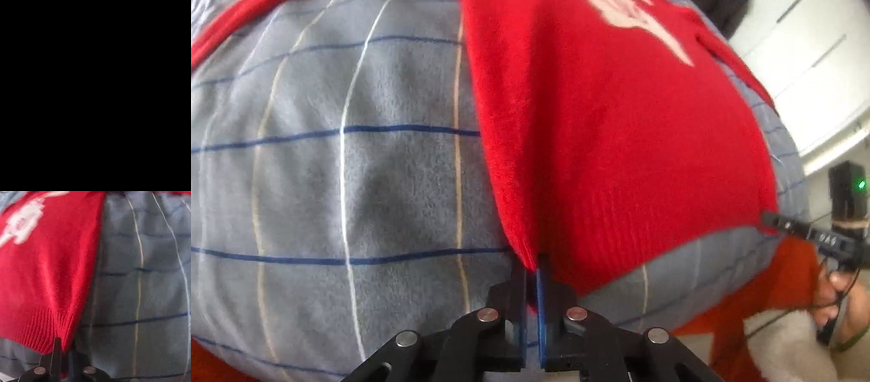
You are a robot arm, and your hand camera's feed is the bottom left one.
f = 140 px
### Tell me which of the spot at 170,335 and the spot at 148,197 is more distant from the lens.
The spot at 148,197

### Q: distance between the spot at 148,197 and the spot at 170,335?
About 21.4 cm

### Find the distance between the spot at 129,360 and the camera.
About 10.9 cm

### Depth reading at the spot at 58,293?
About 15.0 cm

